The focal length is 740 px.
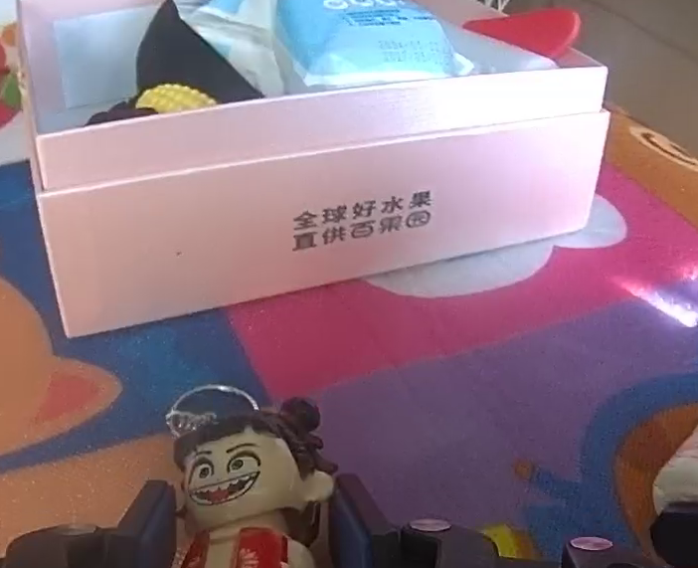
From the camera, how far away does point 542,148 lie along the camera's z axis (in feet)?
0.835

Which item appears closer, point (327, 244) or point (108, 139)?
point (108, 139)

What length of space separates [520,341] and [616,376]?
0.108 ft

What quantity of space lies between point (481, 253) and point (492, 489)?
0.111 meters

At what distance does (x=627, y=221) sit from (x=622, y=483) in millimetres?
143

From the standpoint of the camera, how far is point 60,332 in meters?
0.224

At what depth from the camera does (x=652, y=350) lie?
9.06 inches

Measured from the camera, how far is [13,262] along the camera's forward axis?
255 millimetres

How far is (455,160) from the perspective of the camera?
0.791ft

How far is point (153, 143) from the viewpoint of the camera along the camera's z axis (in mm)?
197

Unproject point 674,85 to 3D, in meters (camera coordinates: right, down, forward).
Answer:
(0.444, -0.267, 0.913)

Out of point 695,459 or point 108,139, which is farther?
point 108,139

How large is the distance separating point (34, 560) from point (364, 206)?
169 mm

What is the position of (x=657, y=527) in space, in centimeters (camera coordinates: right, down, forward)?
(7.4, 5.5, 15.7)

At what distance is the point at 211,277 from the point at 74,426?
63 mm

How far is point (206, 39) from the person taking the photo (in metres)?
0.289

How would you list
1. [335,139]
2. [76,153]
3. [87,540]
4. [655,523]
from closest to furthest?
[87,540]
[655,523]
[76,153]
[335,139]

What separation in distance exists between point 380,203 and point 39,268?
4.88 inches

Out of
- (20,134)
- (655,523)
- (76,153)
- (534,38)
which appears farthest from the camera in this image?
(20,134)

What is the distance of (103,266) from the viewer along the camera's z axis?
0.210 m

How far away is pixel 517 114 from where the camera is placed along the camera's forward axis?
0.245 meters

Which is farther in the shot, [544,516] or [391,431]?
[391,431]

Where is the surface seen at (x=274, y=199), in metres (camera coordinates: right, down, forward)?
(-0.022, -0.025, 0.221)
